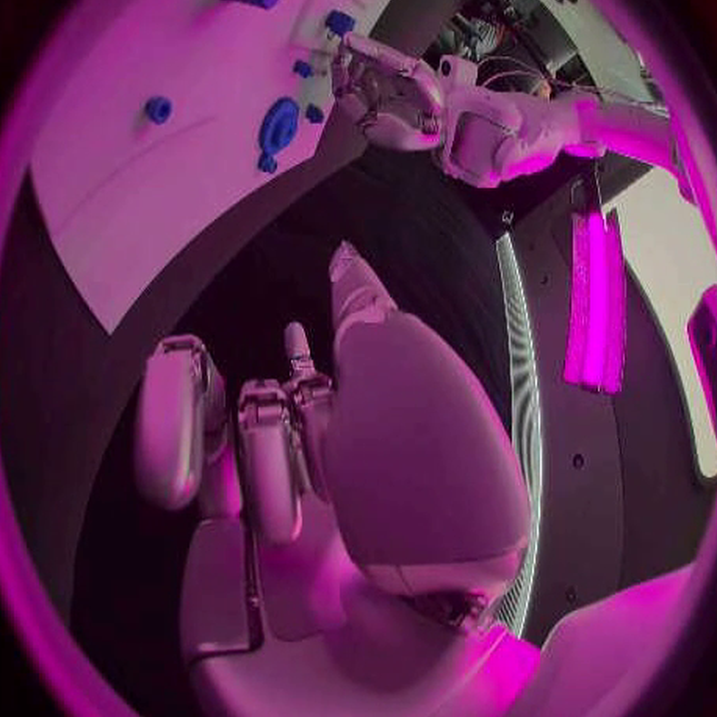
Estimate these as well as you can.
Depth comparison of point (418, 232) and point (204, 185): the farther is point (418, 232).
Between point (536, 243) and point (293, 169), the greater distance from the camera belongs to point (536, 243).
By my estimate, point (259, 207) is 0.30 m from the camera.
Point (293, 169) lies at a distance from point (536, 243) of about 2.72 m.
The depth of point (537, 374) is 1.30 m.
The camera is separated from point (461, 291) by 1.39 m.
